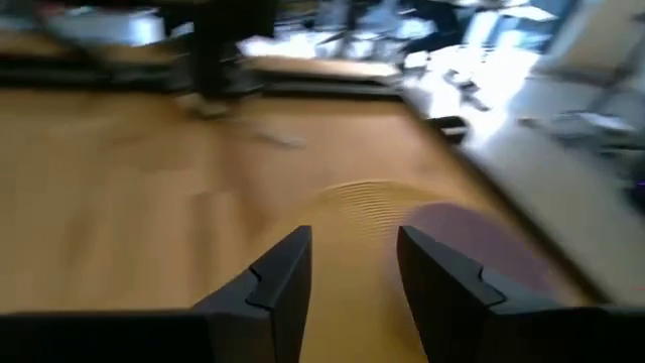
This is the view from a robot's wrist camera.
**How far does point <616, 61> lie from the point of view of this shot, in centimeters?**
About 329.1 cm.

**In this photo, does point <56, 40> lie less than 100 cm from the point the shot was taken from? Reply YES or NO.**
YES.

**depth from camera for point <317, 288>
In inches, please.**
About 12.2 in.

